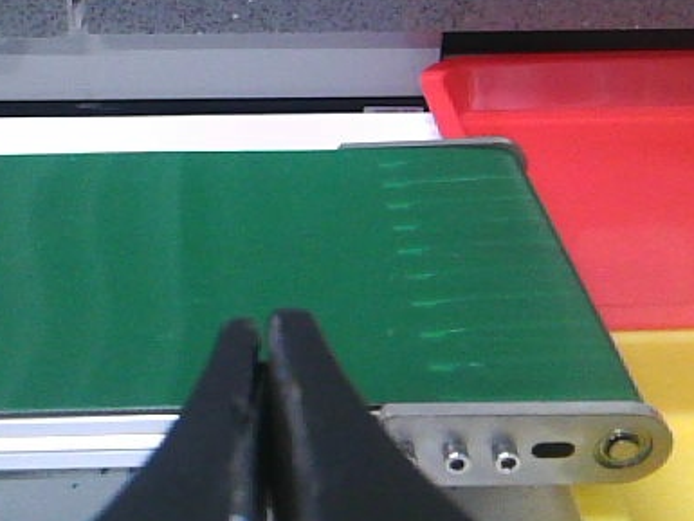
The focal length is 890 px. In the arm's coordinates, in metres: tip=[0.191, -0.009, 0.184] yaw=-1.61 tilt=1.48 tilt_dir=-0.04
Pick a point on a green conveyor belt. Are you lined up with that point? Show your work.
Green conveyor belt: pixel (20, 282)
Where the gripper would land if lowered straight down: below the picture
Error right in the picture: about -0.087 m
Error up in the picture: about 0.164 m
Picture right, in the arm's axes = (cos(yaw), sin(yaw)) = (cos(-1.61), sin(-1.61)) = (-0.039, -0.999)
Picture up, in the arm's axes = (-sin(yaw), cos(yaw)) = (0.999, -0.039)
Move = error right * picture right + error up * picture up = -0.087 * (-0.039, -0.999) + 0.164 * (0.999, -0.039) = (0.167, 0.081) m
Goal = tip + move = (0.191, -0.009) + (0.167, 0.081) = (0.358, 0.072) m
Length of the move = sqrt(0.167^2 + 0.081^2) = 0.186 m
Lined up (within 0.02 m)? 0.186 >= 0.02, so no
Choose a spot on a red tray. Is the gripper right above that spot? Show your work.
Red tray: pixel (685, 168)
Where the gripper would land if lowered straight down: below the picture
Error right in the picture: about 0.228 m
Error up in the picture: about 0.350 m
Picture right, in the arm's axes = (cos(yaw), sin(yaw)) = (cos(-1.61), sin(-1.61)) = (-0.039, -0.999)
Picture up, in the arm's axes = (-sin(yaw), cos(yaw)) = (0.999, -0.039)
Move = error right * picture right + error up * picture up = 0.228 * (-0.039, -0.999) + 0.350 * (0.999, -0.039) = (0.341, -0.241) m
Goal = tip + move = (0.191, -0.009) + (0.341, -0.241) = (0.532, -0.250) m
Length of the move = sqrt(0.341^2 + (-0.241)^2) = 0.418 m
Lined up (within 0.02 m)? 0.418 >= 0.02, so no
